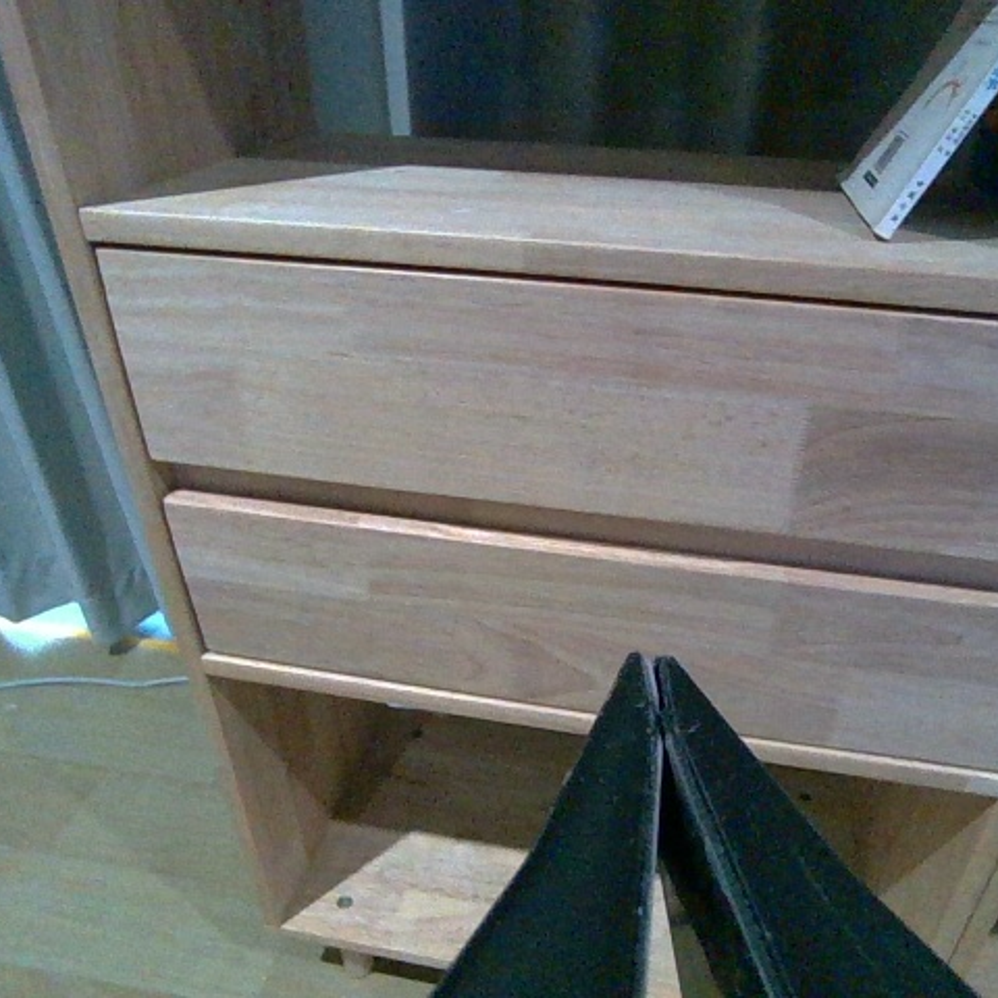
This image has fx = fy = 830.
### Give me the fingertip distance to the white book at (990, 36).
434 mm

